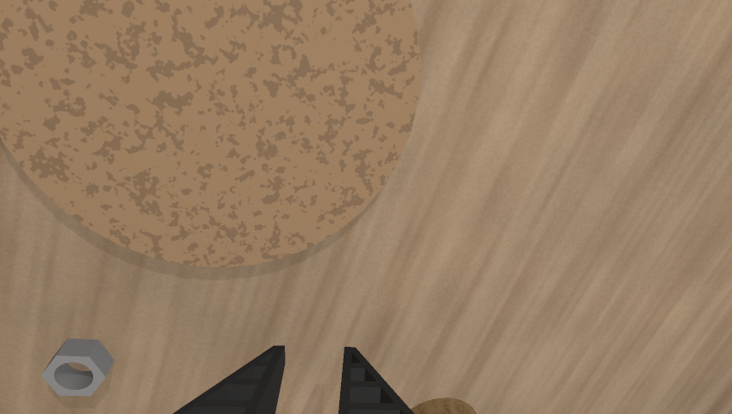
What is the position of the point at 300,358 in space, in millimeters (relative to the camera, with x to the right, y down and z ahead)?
(-19, 44, 135)

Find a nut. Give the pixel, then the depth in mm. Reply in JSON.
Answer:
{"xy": [73, 377], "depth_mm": 122}

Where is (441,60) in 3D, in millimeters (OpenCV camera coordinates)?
(17, -34, 108)

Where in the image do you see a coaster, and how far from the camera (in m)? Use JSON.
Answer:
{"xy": [209, 117], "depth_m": 0.100}

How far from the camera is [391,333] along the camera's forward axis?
0.137 meters

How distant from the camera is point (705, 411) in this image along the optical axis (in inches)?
6.91

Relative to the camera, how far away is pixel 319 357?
0.136 metres

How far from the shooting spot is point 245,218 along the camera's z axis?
0.111 m

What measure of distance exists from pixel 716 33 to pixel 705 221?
2.16 inches

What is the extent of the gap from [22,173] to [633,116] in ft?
0.484

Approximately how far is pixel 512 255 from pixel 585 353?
0.050 m

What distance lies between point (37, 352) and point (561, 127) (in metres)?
0.147

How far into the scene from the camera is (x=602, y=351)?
0.154 meters

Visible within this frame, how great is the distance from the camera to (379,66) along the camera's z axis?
102mm

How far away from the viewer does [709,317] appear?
156 millimetres

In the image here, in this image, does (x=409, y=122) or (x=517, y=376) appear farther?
(x=517, y=376)

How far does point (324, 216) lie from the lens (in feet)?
0.373

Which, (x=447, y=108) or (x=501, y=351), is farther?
(x=501, y=351)

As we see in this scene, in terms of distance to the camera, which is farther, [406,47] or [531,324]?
[531,324]
